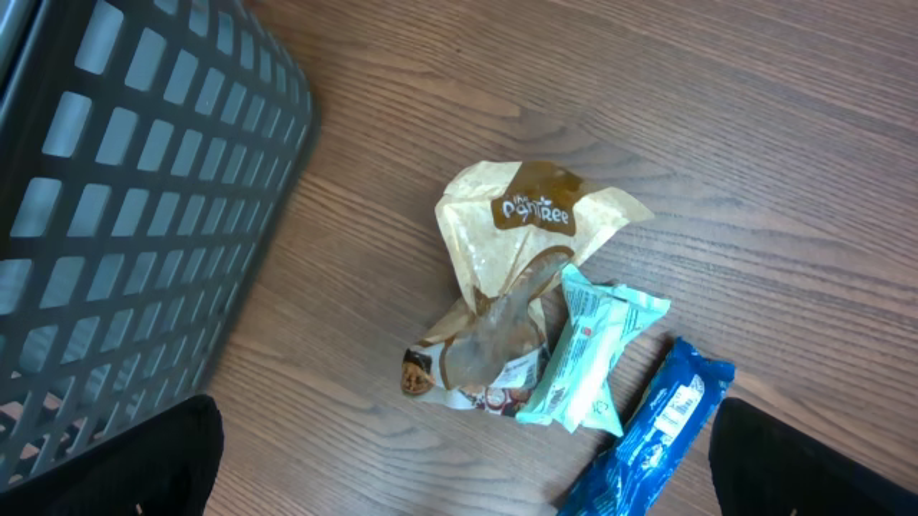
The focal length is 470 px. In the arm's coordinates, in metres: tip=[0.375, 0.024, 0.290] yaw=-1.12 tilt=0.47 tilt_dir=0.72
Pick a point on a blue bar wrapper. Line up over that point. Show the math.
Blue bar wrapper: pixel (623, 480)
Spot straight below the gripper: (503, 309)
Error right in the picture ≈ 0.087 m
Error up in the picture ≈ -0.129 m
Picture right, in the arm's axes = (cos(yaw), sin(yaw)) = (cos(-1.12), sin(-1.12)) = (0.436, -0.900)
Picture up, in the arm's axes = (-sin(yaw), cos(yaw)) = (0.900, 0.436)
Move = error right × picture right + error up × picture up = 0.087 × (0.436, -0.900) + (-0.129) × (0.900, 0.436) = (-0.078, -0.135) m
Goal = tip + move = (0.375, 0.024) + (-0.078, -0.135) = (0.297, -0.111) m
Distance to move = √((-0.078)² + (-0.135)²) = 0.156 m
Lined up before moving (within 0.02 m)? 0.156 ≥ 0.02, so no
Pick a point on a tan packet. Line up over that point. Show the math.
Tan packet: pixel (527, 220)
Spot straight below the gripper: (503, 309)
Error right in the picture ≈ 0.015 m
Error up in the picture ≈ 0.061 m
Picture right, in the arm's axes = (cos(yaw), sin(yaw)) = (cos(-1.12), sin(-1.12)) = (0.436, -0.900)
Picture up, in the arm's axes = (-sin(yaw), cos(yaw)) = (0.900, 0.436)
Move = error right × picture right + error up × picture up = 0.015 × (0.436, -0.900) + 0.061 × (0.900, 0.436) = (0.061, 0.013) m
Goal = tip + move = (0.375, 0.024) + (0.061, 0.013) = (0.436, 0.037) m
Distance to move = √(0.061² + 0.013²) = 0.062 m
Lined up before moving (within 0.02 m)? 0.062 ≥ 0.02, so no
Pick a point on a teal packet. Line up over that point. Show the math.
Teal packet: pixel (613, 310)
Spot straight below the gripper: (503, 309)
Error right in the picture ≈ 0.077 m
Error up in the picture ≈ -0.003 m
Picture right, in the arm's axes = (cos(yaw), sin(yaw)) = (cos(-1.12), sin(-1.12)) = (0.436, -0.900)
Picture up, in the arm's axes = (-sin(yaw), cos(yaw)) = (0.900, 0.436)
Move = error right × picture right + error up × picture up = 0.077 × (0.436, -0.900) + (-0.003) × (0.900, 0.436) = (0.031, -0.071) m
Goal = tip + move = (0.375, 0.024) + (0.031, -0.071) = (0.406, -0.047) m
Distance to move = √(0.031² + (-0.071)²) = 0.077 m
Lined up before moving (within 0.02 m)? 0.077 ≥ 0.02, so no
